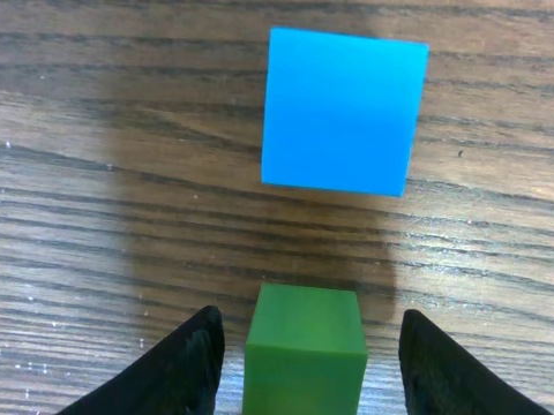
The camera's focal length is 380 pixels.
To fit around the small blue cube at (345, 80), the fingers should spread 2.5 cm.
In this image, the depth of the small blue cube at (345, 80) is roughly 6.2 cm.
